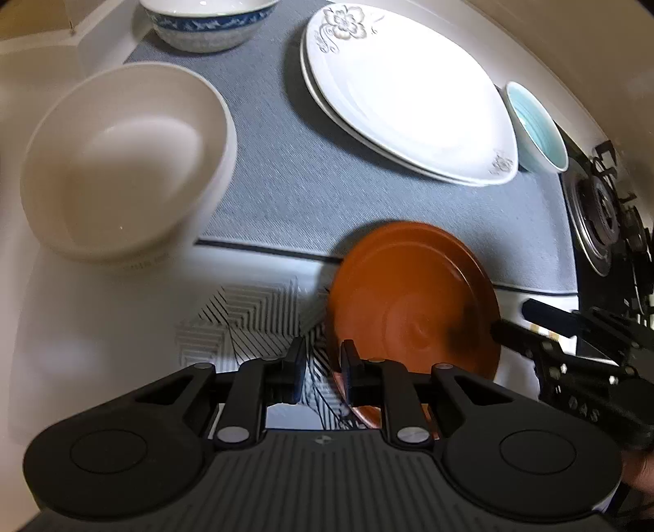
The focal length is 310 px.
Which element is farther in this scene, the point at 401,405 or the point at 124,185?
the point at 124,185

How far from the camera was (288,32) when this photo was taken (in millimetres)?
219

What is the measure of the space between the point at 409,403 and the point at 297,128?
0.635 ft

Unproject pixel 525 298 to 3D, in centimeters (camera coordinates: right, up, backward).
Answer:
(19.3, -2.2, -25.1)

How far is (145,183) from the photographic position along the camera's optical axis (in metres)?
0.15

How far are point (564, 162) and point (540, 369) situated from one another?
0.26 meters

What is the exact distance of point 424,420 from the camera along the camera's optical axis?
2.58 inches

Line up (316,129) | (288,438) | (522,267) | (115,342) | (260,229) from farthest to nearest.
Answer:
(522,267), (316,129), (260,229), (115,342), (288,438)

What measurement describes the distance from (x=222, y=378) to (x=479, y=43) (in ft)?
1.92

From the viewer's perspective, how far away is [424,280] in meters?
0.19

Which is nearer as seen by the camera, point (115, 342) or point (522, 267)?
point (115, 342)

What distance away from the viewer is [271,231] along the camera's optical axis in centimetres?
18.2

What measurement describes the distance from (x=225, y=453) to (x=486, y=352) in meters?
0.20

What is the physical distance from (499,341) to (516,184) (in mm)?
195

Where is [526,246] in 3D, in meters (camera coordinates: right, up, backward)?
(0.207, 0.030, -0.268)

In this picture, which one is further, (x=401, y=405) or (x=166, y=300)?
(x=166, y=300)

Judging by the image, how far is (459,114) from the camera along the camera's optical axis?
252 millimetres

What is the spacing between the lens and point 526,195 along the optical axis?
284 millimetres

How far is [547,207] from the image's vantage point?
0.30m

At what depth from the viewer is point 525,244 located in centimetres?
26.7

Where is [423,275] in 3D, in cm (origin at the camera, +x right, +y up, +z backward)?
(6.4, 0.0, -19.3)

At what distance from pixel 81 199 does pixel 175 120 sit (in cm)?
7.7

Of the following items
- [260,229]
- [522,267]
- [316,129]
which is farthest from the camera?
[522,267]
